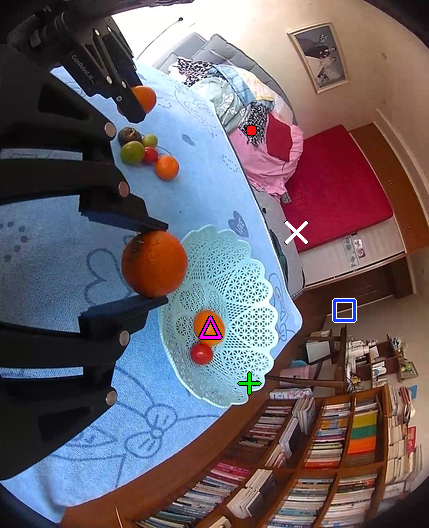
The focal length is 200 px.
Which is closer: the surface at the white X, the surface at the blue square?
The surface at the white X
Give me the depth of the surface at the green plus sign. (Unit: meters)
0.226m
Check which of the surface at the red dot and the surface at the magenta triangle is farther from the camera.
The surface at the red dot
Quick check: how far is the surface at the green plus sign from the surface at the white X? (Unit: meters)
2.998m
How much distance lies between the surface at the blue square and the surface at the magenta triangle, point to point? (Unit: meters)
5.504m
